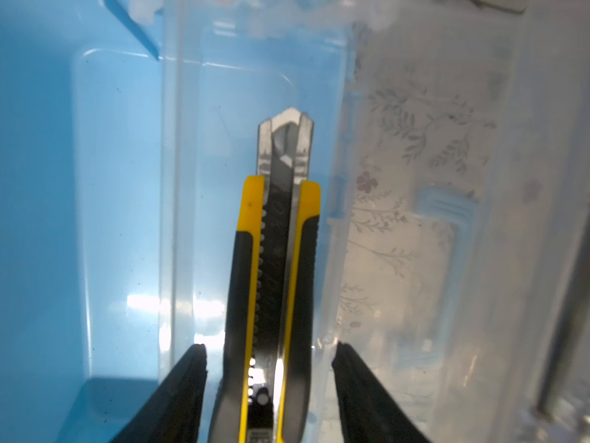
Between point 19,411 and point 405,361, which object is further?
point 405,361

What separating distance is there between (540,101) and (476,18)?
7.2 cm

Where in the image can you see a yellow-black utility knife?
(276, 249)

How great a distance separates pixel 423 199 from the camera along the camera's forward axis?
0.189 m

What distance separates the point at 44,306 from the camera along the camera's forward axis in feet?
0.421

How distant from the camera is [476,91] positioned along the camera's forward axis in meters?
0.179

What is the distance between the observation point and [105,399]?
178 millimetres

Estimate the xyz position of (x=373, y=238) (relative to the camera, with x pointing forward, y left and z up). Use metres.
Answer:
(0.189, -0.057, -0.012)

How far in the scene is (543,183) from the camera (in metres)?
0.201

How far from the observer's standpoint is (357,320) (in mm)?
201

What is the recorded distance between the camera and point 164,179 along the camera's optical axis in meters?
0.157

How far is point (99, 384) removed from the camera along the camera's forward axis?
0.577 feet

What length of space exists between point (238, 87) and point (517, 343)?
0.954 ft

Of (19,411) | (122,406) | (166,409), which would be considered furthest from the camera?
(122,406)

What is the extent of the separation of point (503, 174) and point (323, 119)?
0.139 m

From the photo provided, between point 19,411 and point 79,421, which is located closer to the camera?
point 19,411

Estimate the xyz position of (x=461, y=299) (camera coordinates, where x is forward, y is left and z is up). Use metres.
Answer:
(0.210, -0.130, -0.058)

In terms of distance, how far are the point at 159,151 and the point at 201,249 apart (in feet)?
0.220
